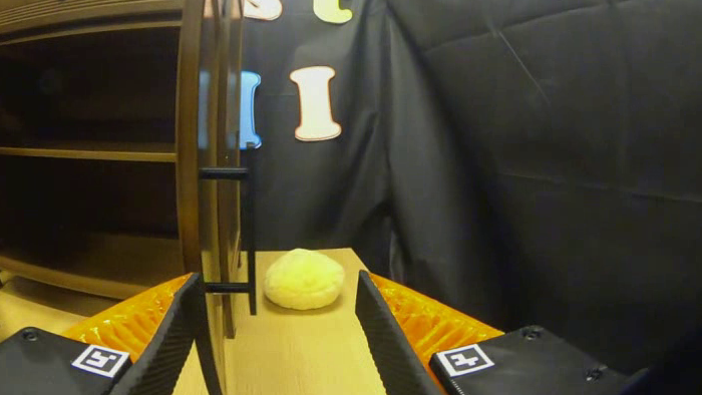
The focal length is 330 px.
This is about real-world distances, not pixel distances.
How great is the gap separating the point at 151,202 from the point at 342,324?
0.554 m

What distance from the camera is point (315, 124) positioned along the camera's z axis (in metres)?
1.210

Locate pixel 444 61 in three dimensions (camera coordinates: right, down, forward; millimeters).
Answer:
(293, -427, 837)

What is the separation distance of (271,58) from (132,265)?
99.3cm

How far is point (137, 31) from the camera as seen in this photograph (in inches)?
12.89

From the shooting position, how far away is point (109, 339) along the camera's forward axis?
7.6 cm

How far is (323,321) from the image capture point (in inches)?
24.19

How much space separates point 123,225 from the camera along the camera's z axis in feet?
2.250

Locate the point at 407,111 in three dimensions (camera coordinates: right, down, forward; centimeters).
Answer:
(20.7, -32.9, 107.9)

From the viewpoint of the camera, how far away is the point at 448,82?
84.3 centimetres

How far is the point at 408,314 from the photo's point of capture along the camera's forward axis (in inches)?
4.61

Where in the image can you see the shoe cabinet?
(78, 105)

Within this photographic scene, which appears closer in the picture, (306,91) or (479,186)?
(479,186)

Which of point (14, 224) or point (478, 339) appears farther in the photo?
point (14, 224)

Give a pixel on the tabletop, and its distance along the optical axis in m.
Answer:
(279, 376), 0.434 m

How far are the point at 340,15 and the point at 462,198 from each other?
0.973m

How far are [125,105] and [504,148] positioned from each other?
0.891m

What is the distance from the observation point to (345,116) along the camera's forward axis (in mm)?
1239

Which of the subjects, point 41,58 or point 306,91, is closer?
point 41,58
